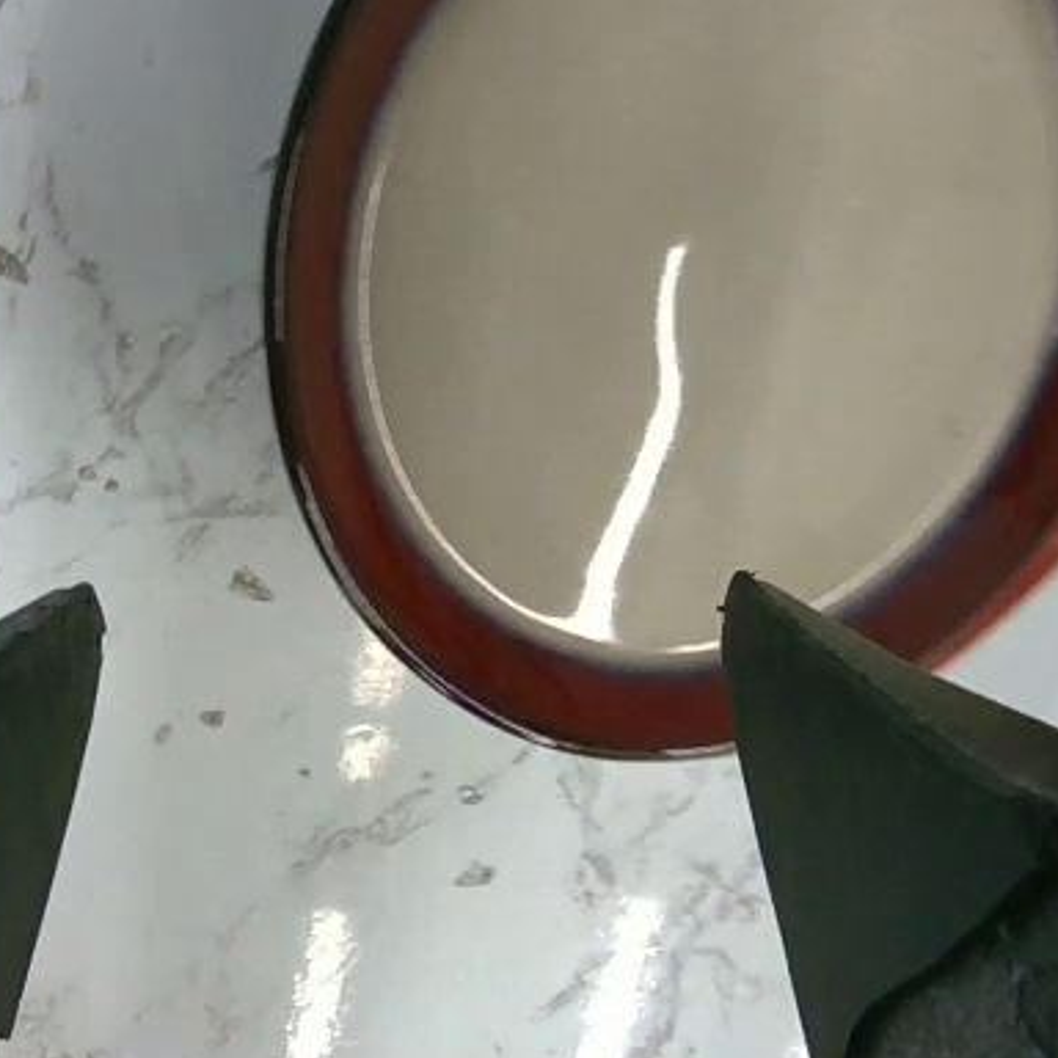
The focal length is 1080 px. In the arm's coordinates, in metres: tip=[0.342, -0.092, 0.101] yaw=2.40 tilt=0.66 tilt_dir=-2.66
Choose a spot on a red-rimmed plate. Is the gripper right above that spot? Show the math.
Red-rimmed plate: at (742, 191)
Spot straight below the gripper: (347, 522)
Gap right in the image ≈ 0.094 m
Gap up in the image ≈ 0.055 m
Image right, in the arm's axes = (cos(yaw), sin(yaw)) = (cos(2.40), sin(2.40)) = (-0.737, 0.675)
Image up, in the arm's axes = (-sin(yaw), cos(yaw)) = (-0.675, -0.737)
Move = gap right × image right + gap up × image up = 0.094 × (-0.737, 0.675) + 0.055 × (-0.675, -0.737) = (-0.106, 0.023) m
New position = tip + move = (0.342, -0.092) + (-0.106, 0.023) = (0.236, -0.069) m
Distance to move = √((-0.106)² + 0.023²) = 0.108 m
Lined up (within 0.02 m)? 0.108 ≥ 0.02, so no
